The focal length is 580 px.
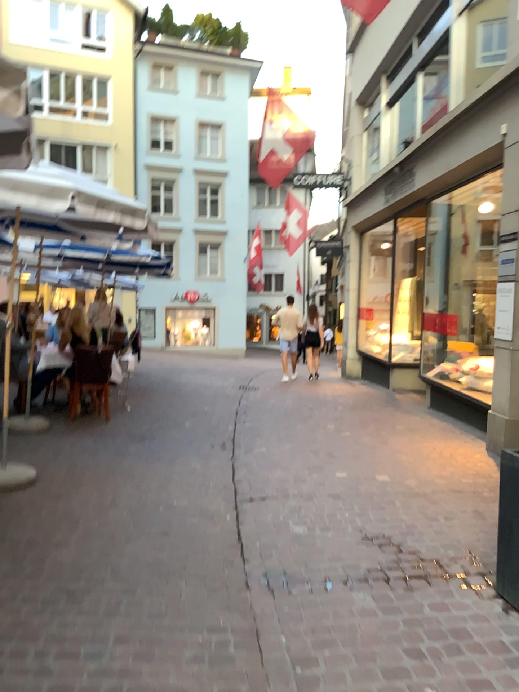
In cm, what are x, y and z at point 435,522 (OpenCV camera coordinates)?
(113, 117, 368)

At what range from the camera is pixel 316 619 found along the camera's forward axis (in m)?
2.57

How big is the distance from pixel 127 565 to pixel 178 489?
130 cm

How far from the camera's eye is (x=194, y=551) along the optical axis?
3.25 meters

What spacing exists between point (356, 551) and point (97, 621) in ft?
4.84

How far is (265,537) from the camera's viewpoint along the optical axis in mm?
3467

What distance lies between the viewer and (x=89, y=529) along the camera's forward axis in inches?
136

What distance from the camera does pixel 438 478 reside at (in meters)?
4.57

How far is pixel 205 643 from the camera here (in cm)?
236

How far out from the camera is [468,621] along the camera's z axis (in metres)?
2.55

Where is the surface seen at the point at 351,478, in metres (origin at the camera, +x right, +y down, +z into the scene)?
(0.74, 1.12, 4.61)

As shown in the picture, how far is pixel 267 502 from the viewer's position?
4.08 meters

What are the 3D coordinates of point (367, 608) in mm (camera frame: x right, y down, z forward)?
(504, 1244, 2664)

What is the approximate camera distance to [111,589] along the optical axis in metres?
2.76
